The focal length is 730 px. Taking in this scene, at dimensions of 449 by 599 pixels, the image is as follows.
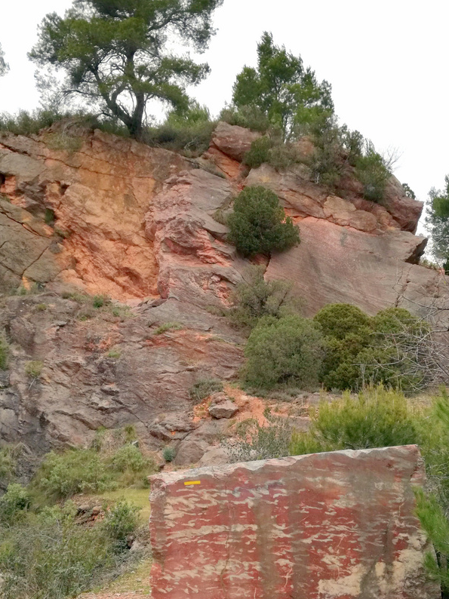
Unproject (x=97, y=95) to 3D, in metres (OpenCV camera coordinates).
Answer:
(-4.11, -6.60, 24.15)

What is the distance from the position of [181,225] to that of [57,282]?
3918 millimetres

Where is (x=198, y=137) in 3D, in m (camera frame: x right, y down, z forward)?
(-0.88, -5.37, 24.64)

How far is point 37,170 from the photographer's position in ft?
75.0

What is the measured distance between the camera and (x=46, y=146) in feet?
77.0

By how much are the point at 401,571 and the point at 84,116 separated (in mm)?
21066

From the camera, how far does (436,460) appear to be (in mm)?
6784

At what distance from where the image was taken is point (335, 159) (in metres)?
23.9

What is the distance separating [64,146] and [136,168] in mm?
2336

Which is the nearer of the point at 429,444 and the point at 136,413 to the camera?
the point at 429,444

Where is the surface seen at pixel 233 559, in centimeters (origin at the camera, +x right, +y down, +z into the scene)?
(7, 195, 539)

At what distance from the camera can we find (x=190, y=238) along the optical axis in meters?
21.0

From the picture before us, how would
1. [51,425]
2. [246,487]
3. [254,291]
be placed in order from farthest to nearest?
[254,291] → [51,425] → [246,487]

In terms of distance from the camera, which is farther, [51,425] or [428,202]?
[428,202]

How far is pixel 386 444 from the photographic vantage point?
748 centimetres

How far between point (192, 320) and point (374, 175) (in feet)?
28.9

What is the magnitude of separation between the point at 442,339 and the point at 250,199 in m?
14.7

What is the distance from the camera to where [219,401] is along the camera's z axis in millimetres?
15893

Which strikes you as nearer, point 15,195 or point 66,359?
point 66,359

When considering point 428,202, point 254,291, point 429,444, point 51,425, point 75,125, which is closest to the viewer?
point 429,444

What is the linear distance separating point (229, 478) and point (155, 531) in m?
0.69

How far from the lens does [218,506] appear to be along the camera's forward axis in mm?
5490

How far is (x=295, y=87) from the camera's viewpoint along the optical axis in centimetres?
3017
